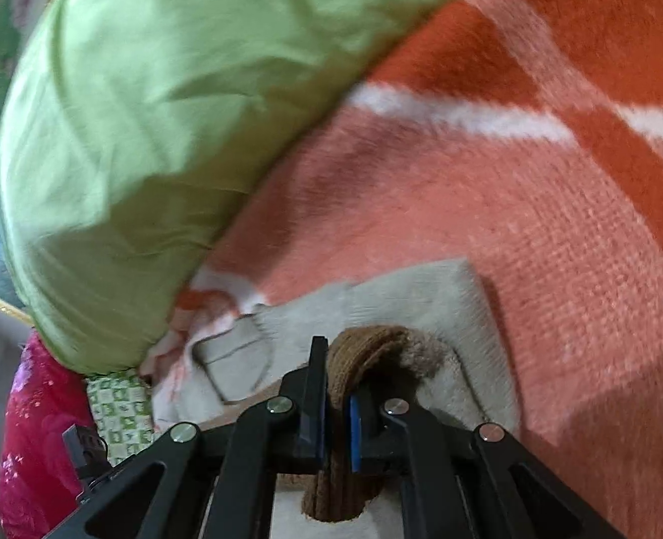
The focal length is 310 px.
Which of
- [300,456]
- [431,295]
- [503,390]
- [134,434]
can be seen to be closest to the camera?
[300,456]

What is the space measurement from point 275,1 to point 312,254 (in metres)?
0.164

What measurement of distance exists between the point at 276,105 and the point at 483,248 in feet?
0.443

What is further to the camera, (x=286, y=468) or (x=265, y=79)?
(x=265, y=79)

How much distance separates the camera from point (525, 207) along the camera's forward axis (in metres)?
0.106

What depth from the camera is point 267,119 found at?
0.166 m

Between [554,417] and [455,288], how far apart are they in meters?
0.064

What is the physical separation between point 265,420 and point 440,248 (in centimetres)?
10.6

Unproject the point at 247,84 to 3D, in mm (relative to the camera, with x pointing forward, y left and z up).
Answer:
(148, 47, 104)

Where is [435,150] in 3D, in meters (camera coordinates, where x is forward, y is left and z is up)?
(0.143, -0.052, 0.060)

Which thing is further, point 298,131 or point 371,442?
point 298,131

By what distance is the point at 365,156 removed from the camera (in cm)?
16.8

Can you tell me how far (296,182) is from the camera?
0.644ft

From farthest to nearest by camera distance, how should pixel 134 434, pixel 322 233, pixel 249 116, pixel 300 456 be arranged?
1. pixel 134 434
2. pixel 322 233
3. pixel 249 116
4. pixel 300 456

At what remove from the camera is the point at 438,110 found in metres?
0.136

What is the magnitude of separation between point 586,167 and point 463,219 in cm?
6.2

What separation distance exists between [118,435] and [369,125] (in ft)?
2.644

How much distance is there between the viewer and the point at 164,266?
0.281 m

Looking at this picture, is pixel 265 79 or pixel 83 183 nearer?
pixel 265 79

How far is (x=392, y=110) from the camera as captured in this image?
148mm

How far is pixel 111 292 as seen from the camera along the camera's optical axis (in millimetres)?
305

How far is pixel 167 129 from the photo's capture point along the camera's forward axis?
16.2 centimetres

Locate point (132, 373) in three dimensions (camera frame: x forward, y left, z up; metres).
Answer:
(0.618, 0.490, -0.258)
